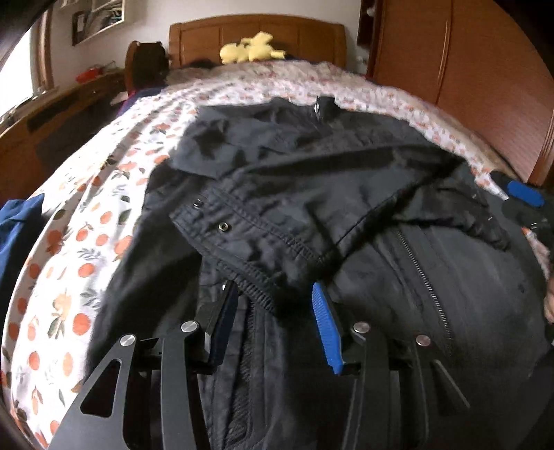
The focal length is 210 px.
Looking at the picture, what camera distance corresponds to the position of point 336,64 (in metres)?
1.371

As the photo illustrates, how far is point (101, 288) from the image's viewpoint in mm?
136

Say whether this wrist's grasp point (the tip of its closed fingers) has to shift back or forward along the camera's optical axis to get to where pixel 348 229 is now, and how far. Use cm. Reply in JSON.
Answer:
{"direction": "forward", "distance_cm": 3.9}

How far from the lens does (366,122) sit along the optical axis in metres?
0.409

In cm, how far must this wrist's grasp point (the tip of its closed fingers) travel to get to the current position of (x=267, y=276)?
1.1

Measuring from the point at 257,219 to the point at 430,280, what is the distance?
15.7 centimetres

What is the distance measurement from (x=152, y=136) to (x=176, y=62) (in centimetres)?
151.8

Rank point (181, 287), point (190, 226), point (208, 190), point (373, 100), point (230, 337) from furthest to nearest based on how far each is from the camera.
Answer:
point (373, 100) > point (208, 190) > point (190, 226) > point (181, 287) > point (230, 337)

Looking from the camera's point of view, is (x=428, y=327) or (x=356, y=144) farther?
(x=356, y=144)

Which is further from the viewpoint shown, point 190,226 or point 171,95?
point 171,95

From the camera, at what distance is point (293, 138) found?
28.7 cm

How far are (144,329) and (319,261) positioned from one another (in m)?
0.128

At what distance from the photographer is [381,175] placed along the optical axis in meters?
0.218

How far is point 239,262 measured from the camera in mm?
145

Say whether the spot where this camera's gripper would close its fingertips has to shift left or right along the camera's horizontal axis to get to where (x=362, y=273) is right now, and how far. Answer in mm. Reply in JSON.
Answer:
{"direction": "right", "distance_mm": 64}

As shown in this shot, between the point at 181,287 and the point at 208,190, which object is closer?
the point at 181,287

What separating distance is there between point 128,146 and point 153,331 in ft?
1.255

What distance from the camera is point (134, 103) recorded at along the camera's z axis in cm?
68.1

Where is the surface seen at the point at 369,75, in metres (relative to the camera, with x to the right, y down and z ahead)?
(0.739, -1.237, 1.215)

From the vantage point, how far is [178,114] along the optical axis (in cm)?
44.0

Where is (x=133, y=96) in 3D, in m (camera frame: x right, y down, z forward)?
(-0.728, -0.696, 0.734)

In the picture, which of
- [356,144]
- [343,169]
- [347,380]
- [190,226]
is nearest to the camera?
[347,380]

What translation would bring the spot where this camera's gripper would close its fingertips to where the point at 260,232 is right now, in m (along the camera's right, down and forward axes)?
(-0.012, -0.035, 0.032)

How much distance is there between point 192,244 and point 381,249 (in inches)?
6.21

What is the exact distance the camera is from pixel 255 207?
18.0 cm

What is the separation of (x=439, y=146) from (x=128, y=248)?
458 mm

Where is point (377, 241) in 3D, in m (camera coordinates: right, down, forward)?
(0.089, 0.008, 0.171)
